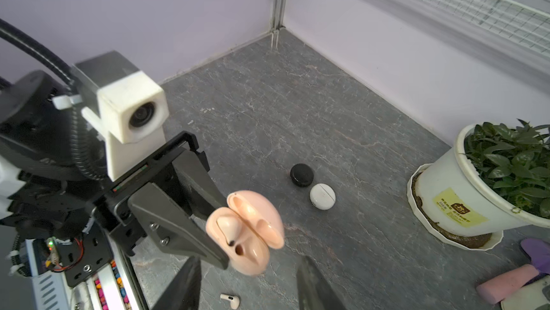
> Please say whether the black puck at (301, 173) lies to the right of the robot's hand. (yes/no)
yes
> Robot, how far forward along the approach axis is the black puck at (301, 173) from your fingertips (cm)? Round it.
33
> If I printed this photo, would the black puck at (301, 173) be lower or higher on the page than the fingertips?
higher
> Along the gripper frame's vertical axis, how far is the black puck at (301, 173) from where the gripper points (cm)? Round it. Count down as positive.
17
